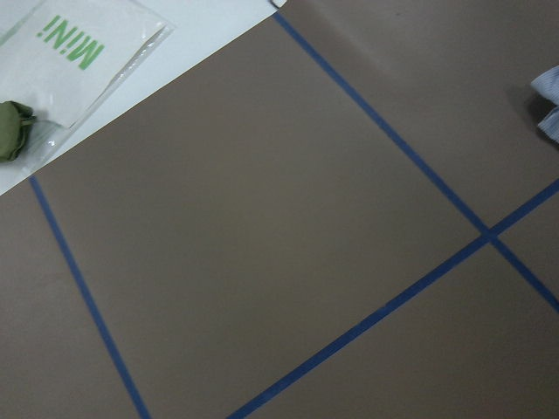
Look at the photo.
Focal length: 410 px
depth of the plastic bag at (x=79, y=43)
Estimated at 74.4 cm.
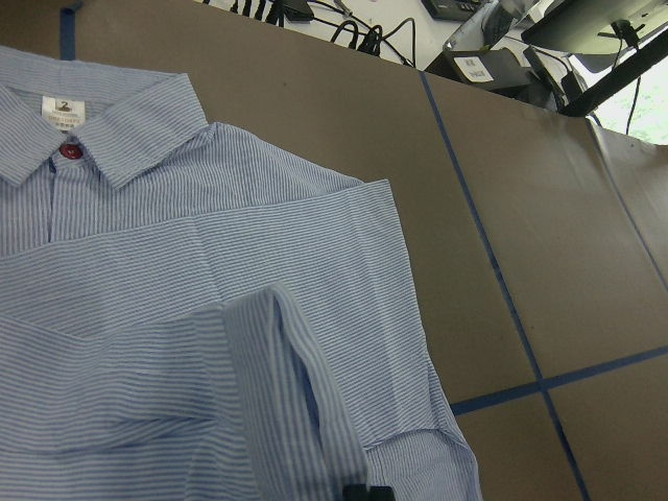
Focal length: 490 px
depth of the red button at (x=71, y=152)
Estimated at 31.6 cm.
